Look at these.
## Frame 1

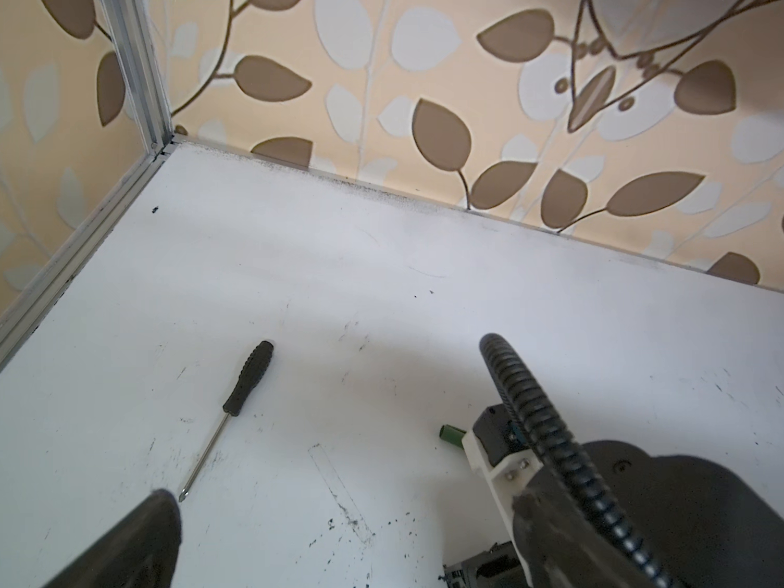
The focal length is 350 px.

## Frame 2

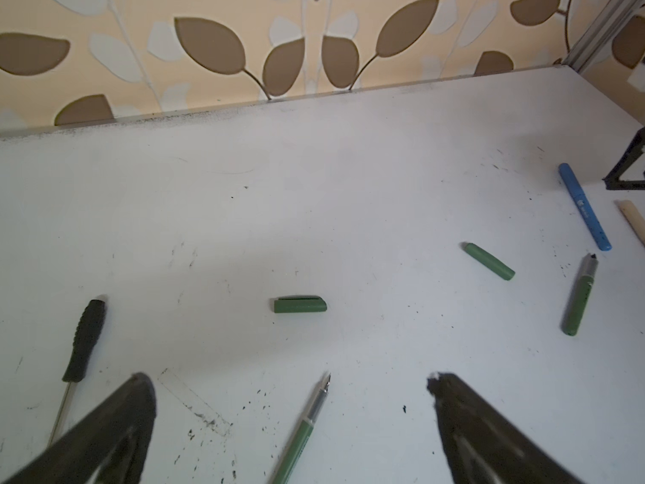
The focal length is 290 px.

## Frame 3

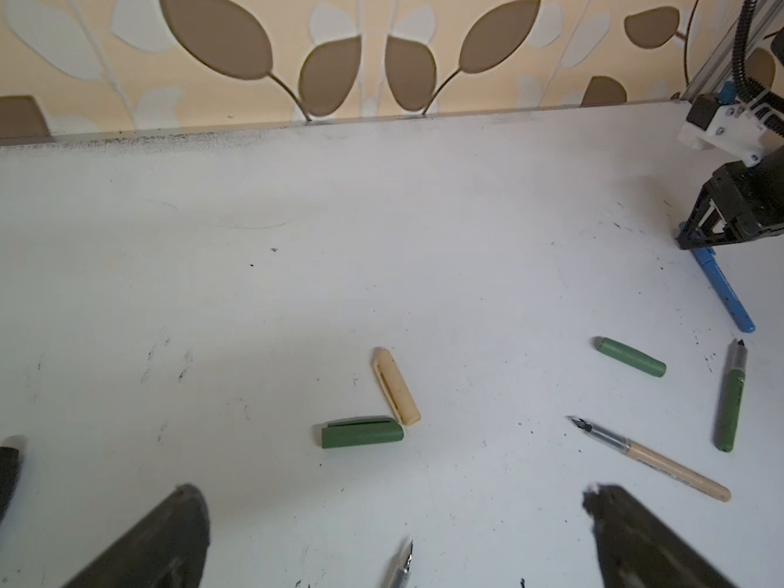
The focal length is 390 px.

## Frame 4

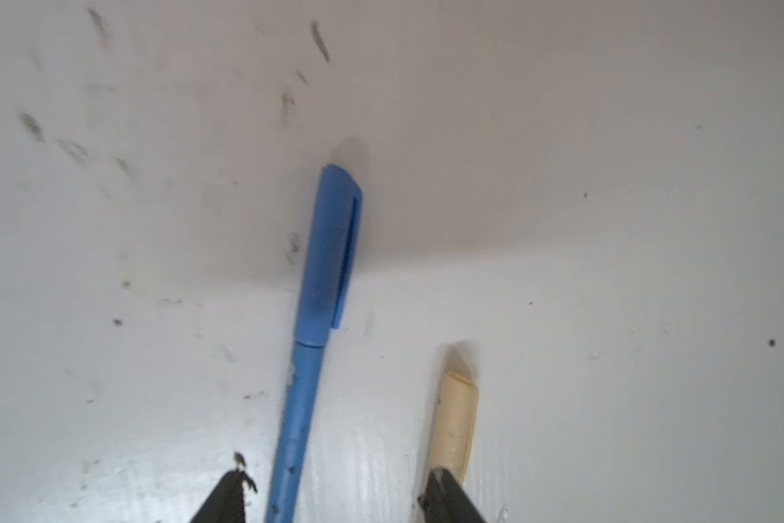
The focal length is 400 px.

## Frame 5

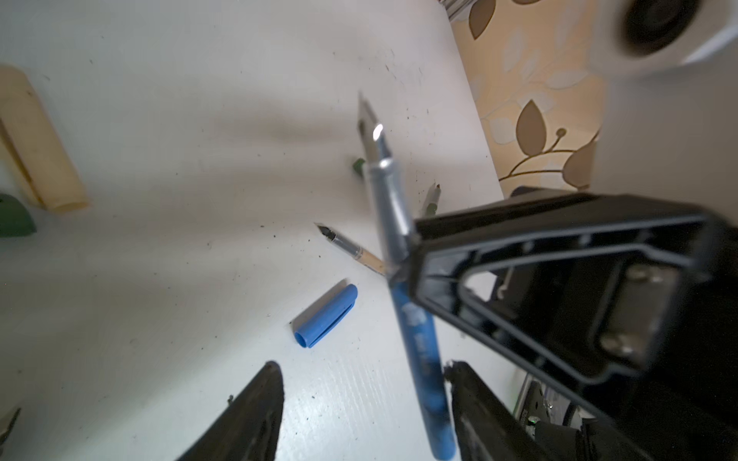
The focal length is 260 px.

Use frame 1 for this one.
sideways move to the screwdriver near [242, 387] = Left by 9.9 centimeters.
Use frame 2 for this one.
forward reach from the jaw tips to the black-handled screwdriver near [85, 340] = 14.9 centimeters.
